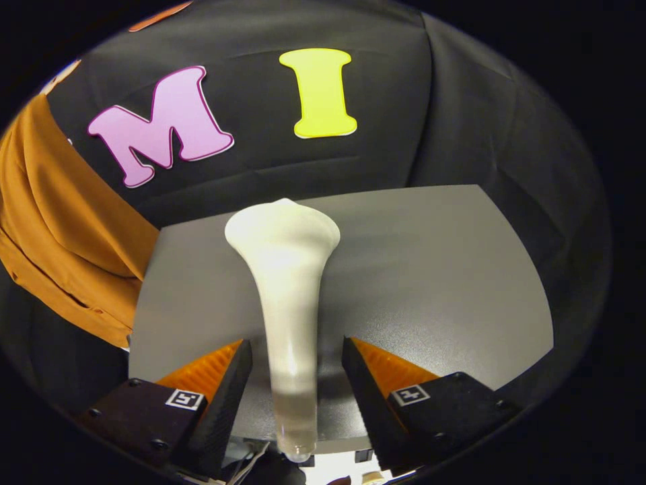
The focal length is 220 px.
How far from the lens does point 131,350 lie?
0.15m

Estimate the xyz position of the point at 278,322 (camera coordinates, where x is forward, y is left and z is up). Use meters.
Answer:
(0.149, 0.032, -0.068)

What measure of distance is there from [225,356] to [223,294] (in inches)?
3.94

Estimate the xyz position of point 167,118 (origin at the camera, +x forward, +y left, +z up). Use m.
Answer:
(0.345, 0.357, 0.356)

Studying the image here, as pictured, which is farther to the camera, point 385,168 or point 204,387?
point 385,168

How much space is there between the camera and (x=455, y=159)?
547mm

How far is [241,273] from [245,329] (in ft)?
0.22

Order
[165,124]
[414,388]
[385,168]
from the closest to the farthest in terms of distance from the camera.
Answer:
[414,388] < [165,124] < [385,168]

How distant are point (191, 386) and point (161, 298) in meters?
0.18

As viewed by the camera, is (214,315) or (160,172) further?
(160,172)

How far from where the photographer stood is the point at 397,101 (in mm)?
444

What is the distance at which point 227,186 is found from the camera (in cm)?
58.3

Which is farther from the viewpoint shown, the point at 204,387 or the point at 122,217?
the point at 122,217

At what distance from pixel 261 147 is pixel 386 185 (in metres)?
0.44

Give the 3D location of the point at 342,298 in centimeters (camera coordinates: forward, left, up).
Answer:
(19.0, -1.8, -5.6)

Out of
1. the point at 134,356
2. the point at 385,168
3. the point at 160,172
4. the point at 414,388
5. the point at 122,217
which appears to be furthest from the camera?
the point at 385,168

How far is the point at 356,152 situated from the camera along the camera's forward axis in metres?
0.58

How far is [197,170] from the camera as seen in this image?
1.663 ft

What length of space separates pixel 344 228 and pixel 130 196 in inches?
27.47

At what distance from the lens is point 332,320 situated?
0.18 metres

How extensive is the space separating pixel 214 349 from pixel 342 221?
199mm

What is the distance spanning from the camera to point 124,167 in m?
0.41

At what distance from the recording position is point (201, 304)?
19.1cm
